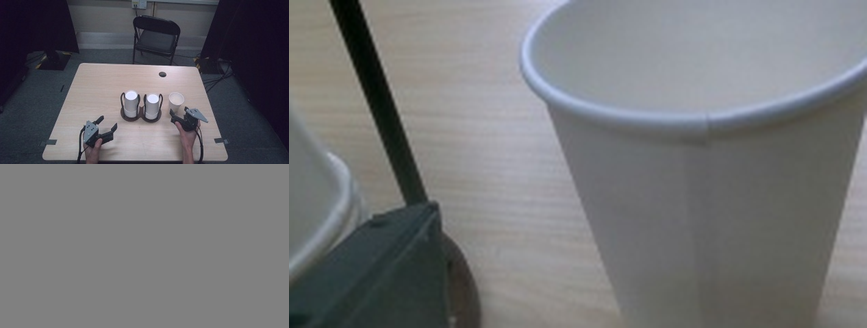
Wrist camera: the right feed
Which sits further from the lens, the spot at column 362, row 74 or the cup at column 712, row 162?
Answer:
the spot at column 362, row 74
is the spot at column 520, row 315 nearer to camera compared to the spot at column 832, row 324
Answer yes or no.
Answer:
no
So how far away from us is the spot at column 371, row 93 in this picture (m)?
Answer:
~0.159 metres
